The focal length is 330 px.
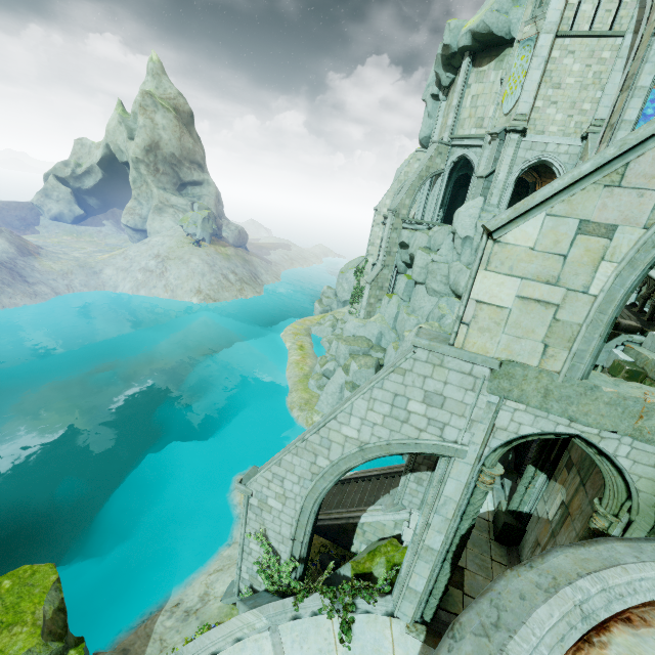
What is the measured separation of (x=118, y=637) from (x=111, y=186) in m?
74.9

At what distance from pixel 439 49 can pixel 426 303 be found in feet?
72.9

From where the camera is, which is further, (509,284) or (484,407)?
(484,407)

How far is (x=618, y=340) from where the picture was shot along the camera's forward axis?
339 inches

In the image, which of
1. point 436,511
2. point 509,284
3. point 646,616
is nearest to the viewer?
point 646,616

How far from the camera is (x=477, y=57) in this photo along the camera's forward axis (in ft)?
84.4

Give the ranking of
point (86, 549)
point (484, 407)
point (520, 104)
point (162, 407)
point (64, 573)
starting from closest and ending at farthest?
point (484, 407), point (64, 573), point (86, 549), point (520, 104), point (162, 407)

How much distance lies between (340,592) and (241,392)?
21.1m

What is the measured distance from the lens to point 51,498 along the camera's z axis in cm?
2019

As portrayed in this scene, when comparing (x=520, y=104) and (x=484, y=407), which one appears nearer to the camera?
(x=484, y=407)

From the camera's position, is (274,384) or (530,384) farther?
(274,384)

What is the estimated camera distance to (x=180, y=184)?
5769 centimetres

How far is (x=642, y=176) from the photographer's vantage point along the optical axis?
4.75 metres

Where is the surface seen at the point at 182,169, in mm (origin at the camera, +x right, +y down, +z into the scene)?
(-25094, -27400, 56750)

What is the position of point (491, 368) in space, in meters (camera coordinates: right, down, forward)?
(3.11, 0.78, 6.20)

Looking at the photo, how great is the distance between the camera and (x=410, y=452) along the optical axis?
24.2 ft

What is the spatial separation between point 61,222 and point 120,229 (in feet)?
29.8

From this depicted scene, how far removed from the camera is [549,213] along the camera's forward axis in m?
5.27

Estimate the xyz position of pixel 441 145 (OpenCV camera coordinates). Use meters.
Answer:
(9.64, -15.35, 27.67)

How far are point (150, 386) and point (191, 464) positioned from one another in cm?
1650

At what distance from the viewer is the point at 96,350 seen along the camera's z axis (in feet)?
115

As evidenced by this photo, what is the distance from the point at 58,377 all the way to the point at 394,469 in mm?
32687

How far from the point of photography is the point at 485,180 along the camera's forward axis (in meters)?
21.9
